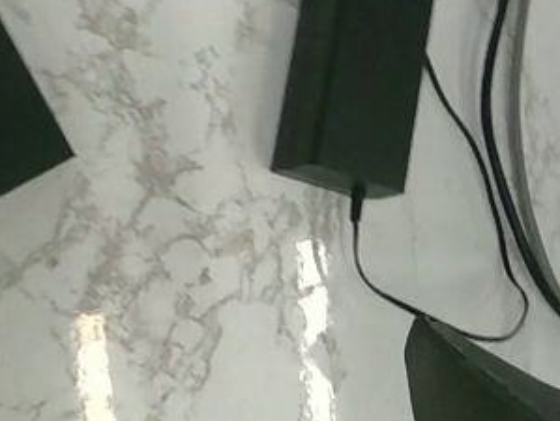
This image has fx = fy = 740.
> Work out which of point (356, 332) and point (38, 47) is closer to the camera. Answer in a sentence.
In the depth comparison of point (356, 332) and point (38, 47), the closer one is point (38, 47).
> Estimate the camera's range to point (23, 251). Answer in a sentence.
The scene depth at point (23, 251) is 0.300 metres.
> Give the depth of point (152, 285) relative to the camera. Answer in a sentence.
The scene depth at point (152, 285) is 0.330 metres.
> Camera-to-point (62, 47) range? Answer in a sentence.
From the viewpoint of this photo, point (62, 47) is 0.314 metres away.
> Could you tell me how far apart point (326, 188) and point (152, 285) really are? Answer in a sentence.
Point (152, 285) lies at a distance from point (326, 188) of about 0.107 metres.
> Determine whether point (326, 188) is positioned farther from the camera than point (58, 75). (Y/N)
Y
